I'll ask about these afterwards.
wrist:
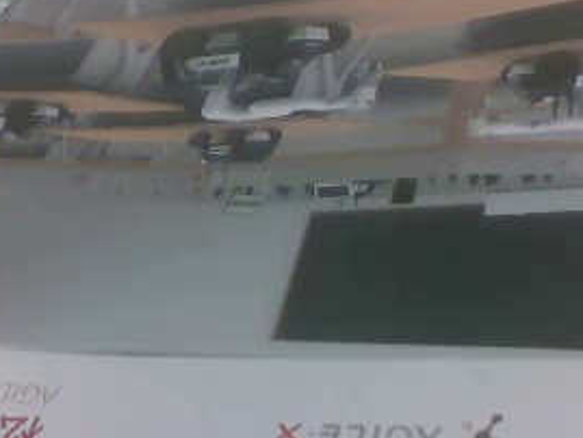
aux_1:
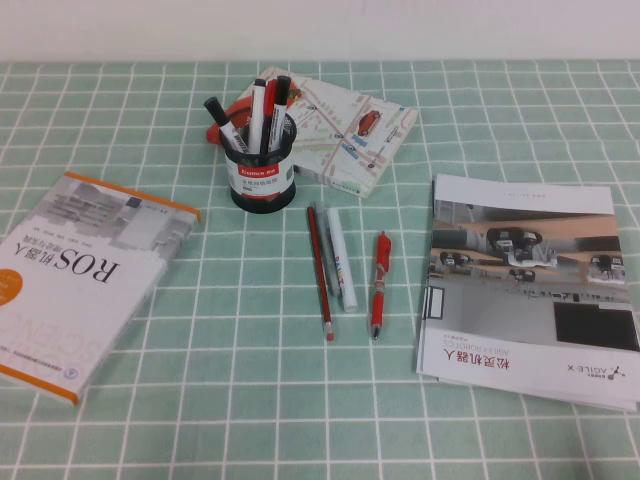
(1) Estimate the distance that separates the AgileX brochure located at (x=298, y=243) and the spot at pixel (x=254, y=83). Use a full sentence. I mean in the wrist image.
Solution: Measured point to point, the AgileX brochure located at (x=298, y=243) and the spot at pixel (x=254, y=83) are 80 millimeters apart.
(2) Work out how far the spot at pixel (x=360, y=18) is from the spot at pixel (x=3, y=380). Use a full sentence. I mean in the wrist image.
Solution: The straight-line distance between the spot at pixel (x=360, y=18) and the spot at pixel (x=3, y=380) is 177 millimeters.
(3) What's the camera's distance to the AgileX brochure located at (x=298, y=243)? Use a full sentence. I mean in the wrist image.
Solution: From where the picture was taken, the AgileX brochure located at (x=298, y=243) is about 337 millimeters away.
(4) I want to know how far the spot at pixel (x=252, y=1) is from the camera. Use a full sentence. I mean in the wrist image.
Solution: The spot at pixel (x=252, y=1) is at a depth of 441 millimeters.
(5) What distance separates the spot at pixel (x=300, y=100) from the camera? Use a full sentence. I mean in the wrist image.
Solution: From the lens, the spot at pixel (x=300, y=100) is about 391 millimeters away.
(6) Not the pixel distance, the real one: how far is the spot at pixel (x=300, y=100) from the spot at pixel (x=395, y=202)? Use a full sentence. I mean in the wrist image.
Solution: The actual distance between the spot at pixel (x=300, y=100) and the spot at pixel (x=395, y=202) is close to 62 millimeters.
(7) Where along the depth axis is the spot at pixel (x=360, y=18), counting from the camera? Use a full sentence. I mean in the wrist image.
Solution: The camera sees the spot at pixel (x=360, y=18) at a depth of 422 millimeters.
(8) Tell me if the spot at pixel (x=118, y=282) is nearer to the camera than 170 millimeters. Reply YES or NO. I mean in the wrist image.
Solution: NO
